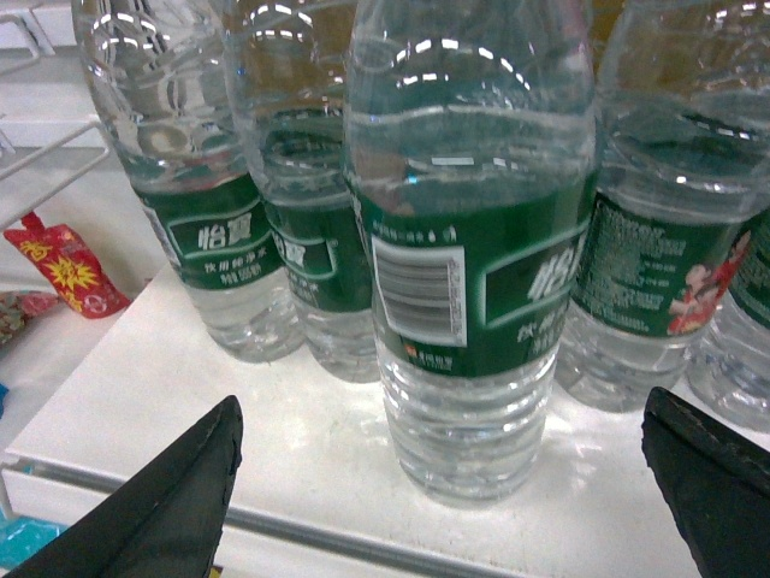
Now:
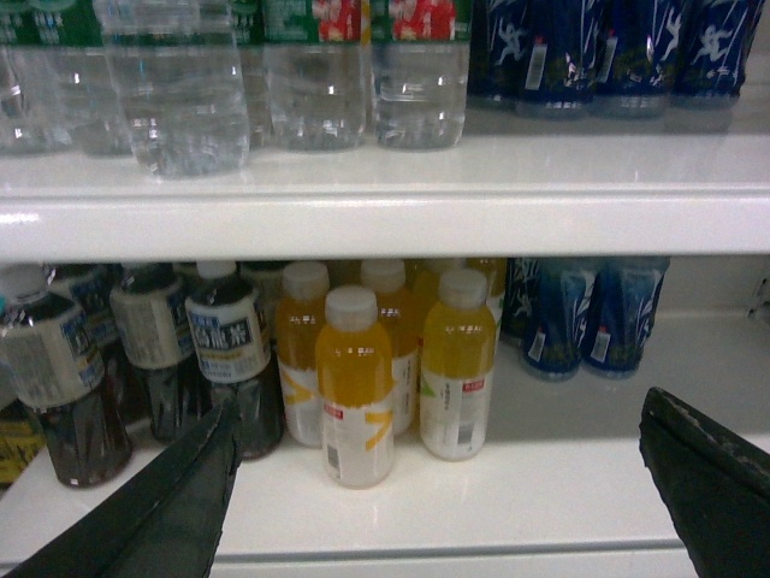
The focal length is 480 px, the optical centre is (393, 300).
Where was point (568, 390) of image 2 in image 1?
out of view
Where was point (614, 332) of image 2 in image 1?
out of view
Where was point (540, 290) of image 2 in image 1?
out of view
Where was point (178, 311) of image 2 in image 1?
hidden
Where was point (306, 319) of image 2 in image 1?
hidden
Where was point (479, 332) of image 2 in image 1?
hidden
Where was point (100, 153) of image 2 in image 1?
[342, 376]
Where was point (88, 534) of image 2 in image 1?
on the gripper
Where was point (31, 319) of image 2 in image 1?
hidden
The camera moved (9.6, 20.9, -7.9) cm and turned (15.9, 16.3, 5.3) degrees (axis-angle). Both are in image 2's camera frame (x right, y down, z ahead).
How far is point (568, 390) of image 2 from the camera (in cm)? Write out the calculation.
Match in image 1: out of view, so can't triangulate
Depth by eye: about 56.1 cm
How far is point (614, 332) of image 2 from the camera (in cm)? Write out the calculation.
Match in image 1: out of view, so can't triangulate
Depth by eye: about 55.3 cm
